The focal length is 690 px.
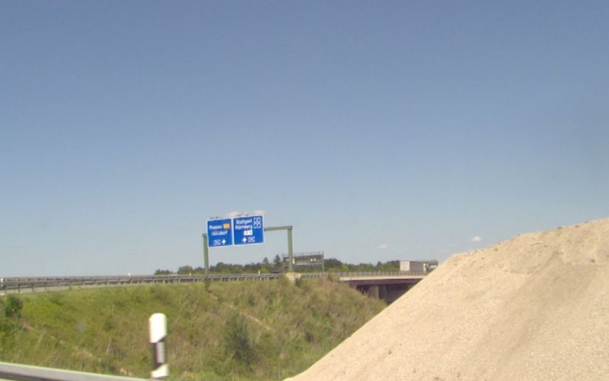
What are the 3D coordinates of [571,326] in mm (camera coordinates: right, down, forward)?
(10428, 5094, 26755)

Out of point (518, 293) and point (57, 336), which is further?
point (57, 336)

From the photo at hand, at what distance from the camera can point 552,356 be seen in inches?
1016

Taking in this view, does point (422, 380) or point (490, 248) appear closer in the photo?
point (422, 380)

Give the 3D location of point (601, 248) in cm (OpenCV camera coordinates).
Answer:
(1321, 250, 3094)

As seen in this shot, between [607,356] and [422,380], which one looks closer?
[607,356]

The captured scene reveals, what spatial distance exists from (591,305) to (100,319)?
3821cm

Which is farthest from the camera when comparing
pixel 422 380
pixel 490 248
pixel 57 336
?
pixel 57 336

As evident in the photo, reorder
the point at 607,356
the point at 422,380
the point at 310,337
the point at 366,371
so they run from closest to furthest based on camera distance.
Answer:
the point at 607,356 → the point at 422,380 → the point at 366,371 → the point at 310,337

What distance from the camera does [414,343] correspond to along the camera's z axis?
3219 centimetres

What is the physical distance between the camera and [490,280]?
109 feet

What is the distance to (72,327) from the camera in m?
46.4

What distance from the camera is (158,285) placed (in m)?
67.7

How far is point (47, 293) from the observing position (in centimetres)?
5475

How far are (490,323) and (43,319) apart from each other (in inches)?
1189

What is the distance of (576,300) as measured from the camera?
92.5 feet

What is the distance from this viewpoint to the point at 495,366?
88.2ft

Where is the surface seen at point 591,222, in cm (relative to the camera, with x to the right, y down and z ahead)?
(1360, 149, 3310)

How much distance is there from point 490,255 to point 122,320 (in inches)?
1252

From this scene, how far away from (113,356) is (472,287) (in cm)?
2203

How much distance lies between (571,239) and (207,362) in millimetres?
26599

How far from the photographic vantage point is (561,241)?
32.9 m

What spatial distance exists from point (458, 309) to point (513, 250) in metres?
4.75
